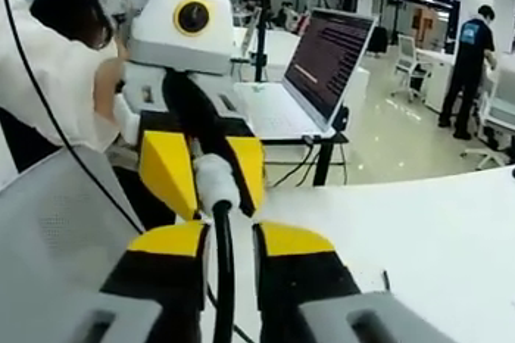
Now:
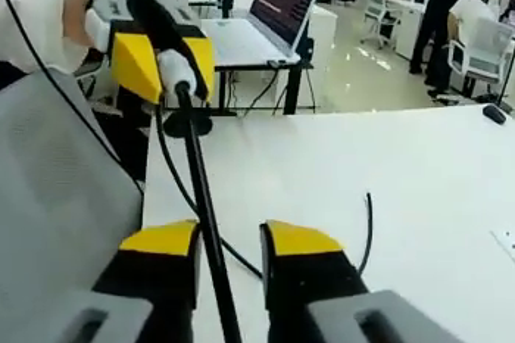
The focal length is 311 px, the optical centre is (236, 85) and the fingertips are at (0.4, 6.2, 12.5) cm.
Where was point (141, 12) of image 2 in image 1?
[179, 102]
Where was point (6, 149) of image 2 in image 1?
[32, 230]
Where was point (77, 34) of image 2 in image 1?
[107, 113]
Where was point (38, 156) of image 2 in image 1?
[64, 237]
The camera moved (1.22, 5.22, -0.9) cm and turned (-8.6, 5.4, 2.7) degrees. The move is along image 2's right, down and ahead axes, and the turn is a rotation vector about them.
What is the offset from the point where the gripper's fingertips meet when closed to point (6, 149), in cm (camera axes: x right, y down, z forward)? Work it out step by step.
In image 1: (32, 230)
Lens distortion: too large to triangulate
Depth by eye ≈ 23.2 cm
Right of the camera ≈ -21.9 cm
Down from the camera ≈ 6.1 cm
Offset = (right, down, depth) - fingertips = (-21.9, 6.1, 23.2) - (0.4, 6.2, 12.5) = (-22.3, -0.1, 10.7) cm
If I closed now, would that point be between the fingertips? no
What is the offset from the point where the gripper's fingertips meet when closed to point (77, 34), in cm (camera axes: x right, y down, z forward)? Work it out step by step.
In image 1: (107, 113)
Lens distortion: too large to triangulate
Depth by eye ≈ 29.2 cm
Right of the camera ≈ -16.6 cm
Down from the camera ≈ -5.3 cm
Offset = (right, down, depth) - fingertips = (-16.6, -5.3, 29.2) - (0.4, 6.2, 12.5) = (-17.0, -11.5, 16.7) cm
If I closed now, would that point be between the fingertips? no
